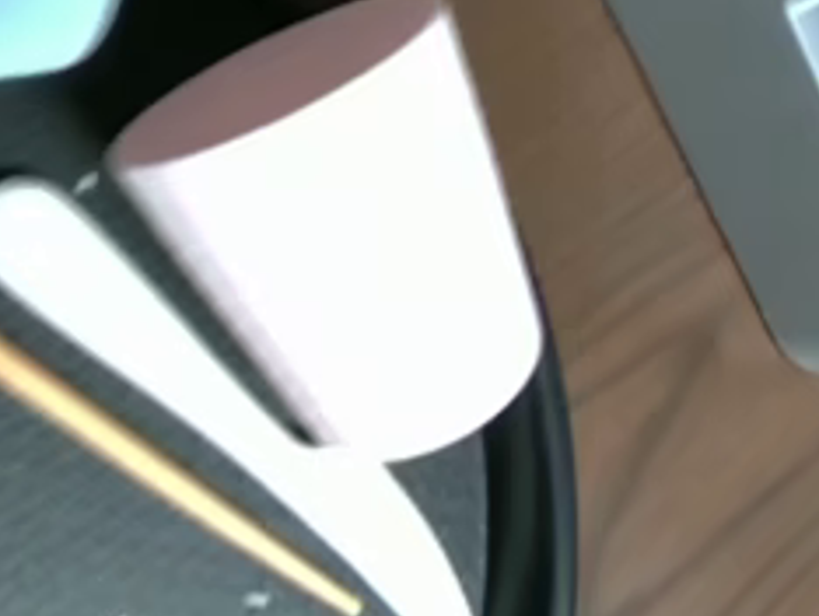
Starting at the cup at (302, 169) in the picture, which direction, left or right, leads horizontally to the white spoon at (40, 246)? left
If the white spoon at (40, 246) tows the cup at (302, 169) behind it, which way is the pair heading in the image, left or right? left
